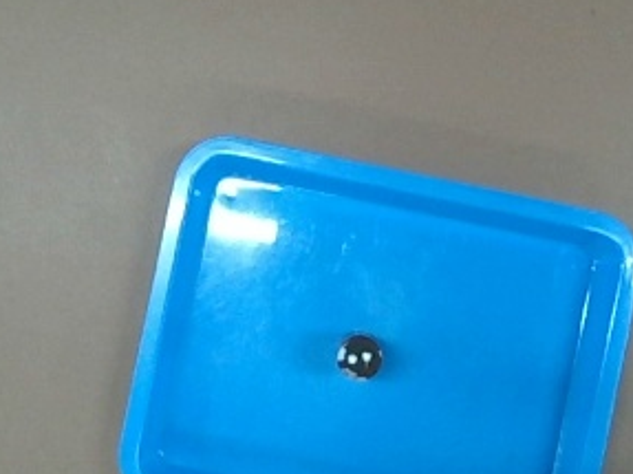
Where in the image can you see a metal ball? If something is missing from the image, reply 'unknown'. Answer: (362, 360)
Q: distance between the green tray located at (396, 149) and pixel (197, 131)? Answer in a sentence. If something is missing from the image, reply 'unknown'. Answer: unknown
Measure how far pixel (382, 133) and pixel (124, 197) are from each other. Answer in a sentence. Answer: That's roughly 0.196 m.
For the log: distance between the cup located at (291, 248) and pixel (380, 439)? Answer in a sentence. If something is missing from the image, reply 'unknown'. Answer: unknown
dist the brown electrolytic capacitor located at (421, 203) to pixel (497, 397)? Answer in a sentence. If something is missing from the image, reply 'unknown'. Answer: unknown
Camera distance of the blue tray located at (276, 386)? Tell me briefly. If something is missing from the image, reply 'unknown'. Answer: Around 0.625 m.
